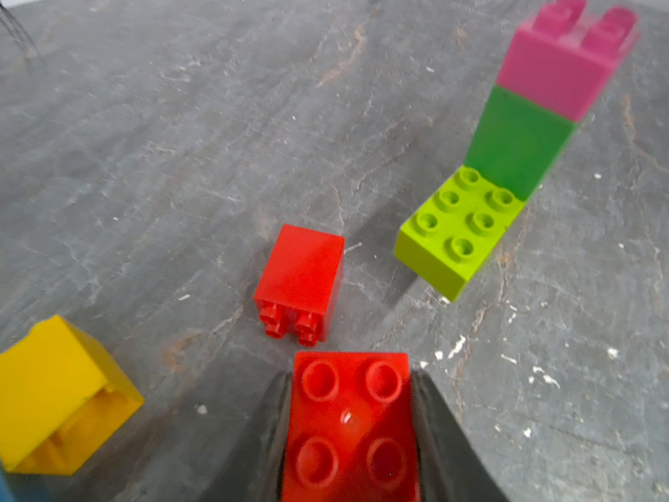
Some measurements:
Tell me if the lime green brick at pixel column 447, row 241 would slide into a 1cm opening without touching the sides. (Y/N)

N

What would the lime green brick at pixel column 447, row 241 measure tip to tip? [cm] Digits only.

5.0

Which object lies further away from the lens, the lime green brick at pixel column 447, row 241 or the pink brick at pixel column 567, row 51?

lime green brick

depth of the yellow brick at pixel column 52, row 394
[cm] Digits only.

11.5

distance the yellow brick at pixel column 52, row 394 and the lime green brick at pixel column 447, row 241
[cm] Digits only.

15.1

